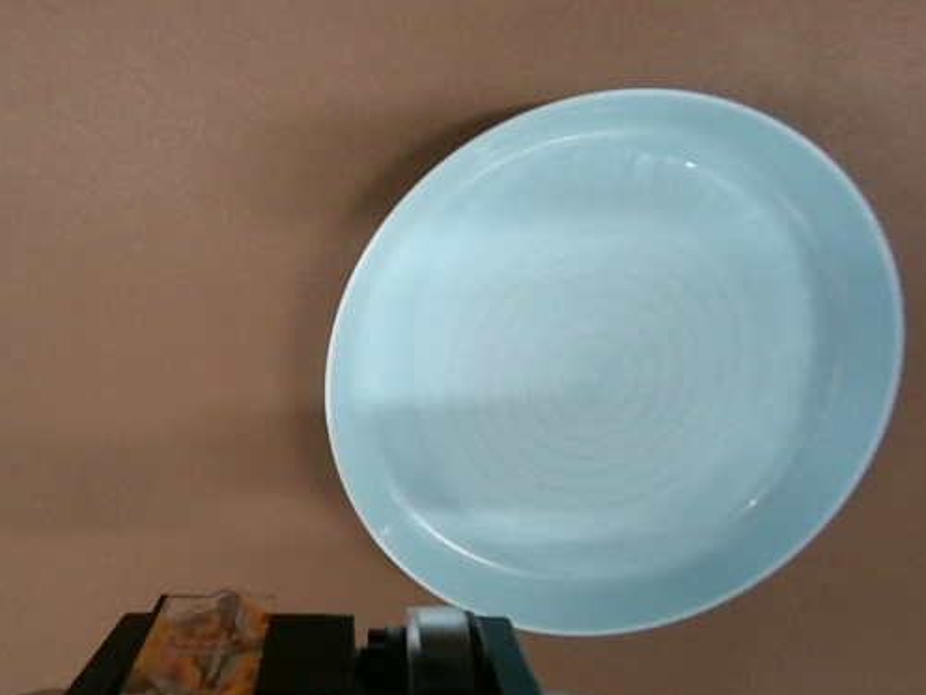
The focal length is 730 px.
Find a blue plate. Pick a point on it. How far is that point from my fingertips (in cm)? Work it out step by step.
Where the fingertips would meet: at (315, 670), depth ~ 16.4 cm
Blue plate: at (613, 368), depth ~ 24.5 cm
Forward = object depth - fingertip depth = 24.5 - 16.4 = 8.1 cm
Right of the fingertips ~ 9.6 cm
Down from the fingertips ~ -7.2 cm
Distance = sqrt(forward**2 + right**2 + down**2) = sqrt(8.1**2 + 9.6**2 + (-7.2)**2) = 14.5 cm
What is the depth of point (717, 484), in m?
0.256
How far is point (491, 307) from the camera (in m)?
0.237
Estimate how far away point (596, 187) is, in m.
0.225
